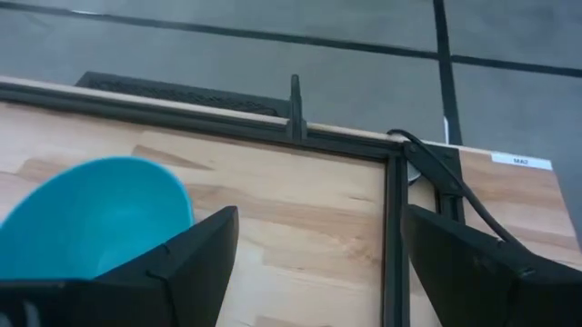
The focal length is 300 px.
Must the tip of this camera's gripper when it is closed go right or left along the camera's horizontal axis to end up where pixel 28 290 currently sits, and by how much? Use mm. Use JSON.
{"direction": "left", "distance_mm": 42}

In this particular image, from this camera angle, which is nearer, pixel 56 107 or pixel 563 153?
pixel 56 107

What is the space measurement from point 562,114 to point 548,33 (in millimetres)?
739

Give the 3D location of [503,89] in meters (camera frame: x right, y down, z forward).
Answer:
(1.158, -0.414, 1.609)

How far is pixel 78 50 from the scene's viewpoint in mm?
1787

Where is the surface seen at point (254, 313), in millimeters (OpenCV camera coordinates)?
(-34, 133, 262)

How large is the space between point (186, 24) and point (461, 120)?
69.21 inches

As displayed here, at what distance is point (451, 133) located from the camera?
144.3 centimetres

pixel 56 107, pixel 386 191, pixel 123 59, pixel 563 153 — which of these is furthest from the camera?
pixel 123 59

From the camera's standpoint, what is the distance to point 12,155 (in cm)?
34.8

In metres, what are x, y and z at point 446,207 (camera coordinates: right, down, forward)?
(0.157, 0.043, 0.300)

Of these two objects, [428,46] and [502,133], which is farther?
[428,46]

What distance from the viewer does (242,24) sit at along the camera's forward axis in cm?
192.8

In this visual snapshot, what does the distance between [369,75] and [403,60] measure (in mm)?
259

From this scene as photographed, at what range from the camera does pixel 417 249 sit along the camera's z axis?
0.10 m

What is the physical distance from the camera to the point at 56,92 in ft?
1.25

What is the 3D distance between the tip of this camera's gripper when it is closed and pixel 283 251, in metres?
0.20

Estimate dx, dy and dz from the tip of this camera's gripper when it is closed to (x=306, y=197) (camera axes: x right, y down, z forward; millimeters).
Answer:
(4, 17, 215)

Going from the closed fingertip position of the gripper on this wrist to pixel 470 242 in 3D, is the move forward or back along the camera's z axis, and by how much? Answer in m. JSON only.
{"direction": "back", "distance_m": 0.036}

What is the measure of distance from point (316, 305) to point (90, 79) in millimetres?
883

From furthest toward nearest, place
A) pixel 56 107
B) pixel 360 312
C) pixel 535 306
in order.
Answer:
pixel 56 107, pixel 360 312, pixel 535 306

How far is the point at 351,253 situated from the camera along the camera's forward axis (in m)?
0.29

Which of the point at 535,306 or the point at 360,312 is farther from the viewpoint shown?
the point at 360,312

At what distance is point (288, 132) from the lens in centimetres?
34.2

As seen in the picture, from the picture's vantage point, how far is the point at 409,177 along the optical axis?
319mm

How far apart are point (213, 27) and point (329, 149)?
187.3 centimetres

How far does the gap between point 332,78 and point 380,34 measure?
0.54m
